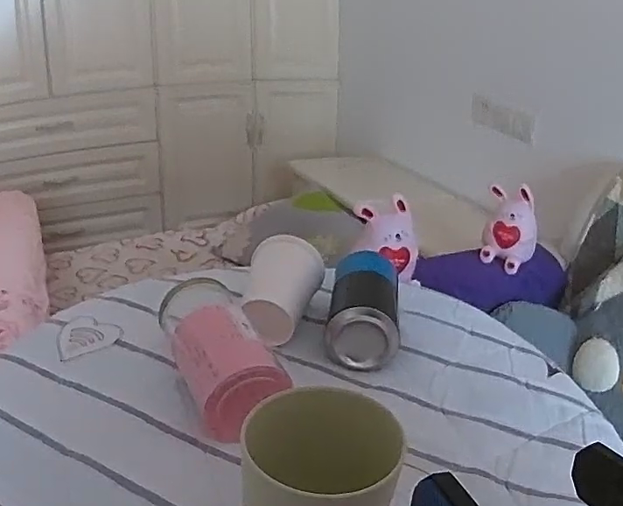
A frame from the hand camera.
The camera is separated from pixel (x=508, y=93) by 1456 millimeters.
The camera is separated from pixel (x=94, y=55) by 1772 millimeters.
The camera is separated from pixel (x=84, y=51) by 1751 millimeters.
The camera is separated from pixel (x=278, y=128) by 2228 millimeters.
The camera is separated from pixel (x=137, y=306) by 507 millimeters.
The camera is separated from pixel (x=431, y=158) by 1825 millimeters.
